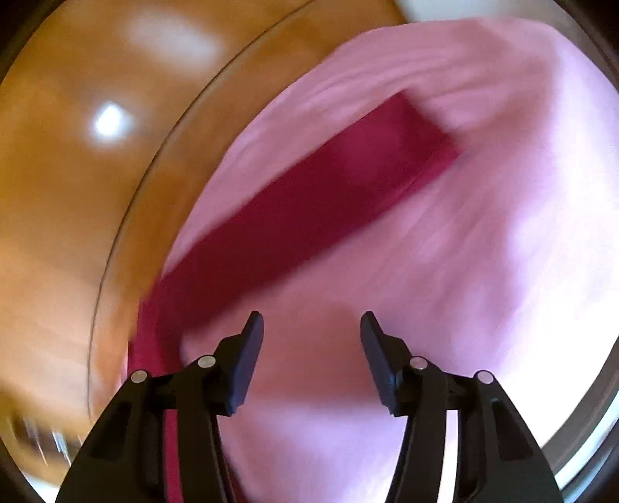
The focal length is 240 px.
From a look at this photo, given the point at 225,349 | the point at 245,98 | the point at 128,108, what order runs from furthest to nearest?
the point at 245,98 → the point at 128,108 → the point at 225,349

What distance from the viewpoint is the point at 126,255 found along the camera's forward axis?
0.494 m

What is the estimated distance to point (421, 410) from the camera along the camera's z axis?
0.177 ft

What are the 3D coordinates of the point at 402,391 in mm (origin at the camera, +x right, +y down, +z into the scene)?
(32, 46, 68)

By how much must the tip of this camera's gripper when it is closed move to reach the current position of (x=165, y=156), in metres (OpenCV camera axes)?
(-0.308, -0.255, 0.287)

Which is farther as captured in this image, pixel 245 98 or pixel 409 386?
pixel 245 98

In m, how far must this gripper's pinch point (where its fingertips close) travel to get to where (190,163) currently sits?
0.492

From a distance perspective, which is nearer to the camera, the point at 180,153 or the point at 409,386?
the point at 409,386

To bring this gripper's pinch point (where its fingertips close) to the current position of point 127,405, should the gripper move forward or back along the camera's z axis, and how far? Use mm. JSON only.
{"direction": "back", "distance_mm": 77}

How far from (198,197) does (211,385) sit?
530mm

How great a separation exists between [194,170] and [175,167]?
46mm

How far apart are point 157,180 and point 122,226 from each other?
0.150m

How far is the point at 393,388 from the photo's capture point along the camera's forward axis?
0.232ft

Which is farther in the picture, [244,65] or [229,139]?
[229,139]

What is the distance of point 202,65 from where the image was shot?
0.325 m

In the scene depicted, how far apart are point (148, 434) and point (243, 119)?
0.553 metres

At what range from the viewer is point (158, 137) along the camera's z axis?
0.380 metres

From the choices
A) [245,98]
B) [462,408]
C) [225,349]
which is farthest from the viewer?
[245,98]

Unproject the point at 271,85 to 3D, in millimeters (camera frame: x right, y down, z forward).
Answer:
(-81, -381, 426)

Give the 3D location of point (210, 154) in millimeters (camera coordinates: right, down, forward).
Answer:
(-222, -232, 475)

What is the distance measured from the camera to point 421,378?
6.8 cm

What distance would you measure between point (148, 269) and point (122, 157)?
317 millimetres

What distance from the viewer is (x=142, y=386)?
2.41 inches

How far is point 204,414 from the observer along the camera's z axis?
54 mm

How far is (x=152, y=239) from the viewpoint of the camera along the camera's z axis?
516mm

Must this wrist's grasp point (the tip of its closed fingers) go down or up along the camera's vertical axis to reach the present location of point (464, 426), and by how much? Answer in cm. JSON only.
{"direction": "down", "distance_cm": 2.1}
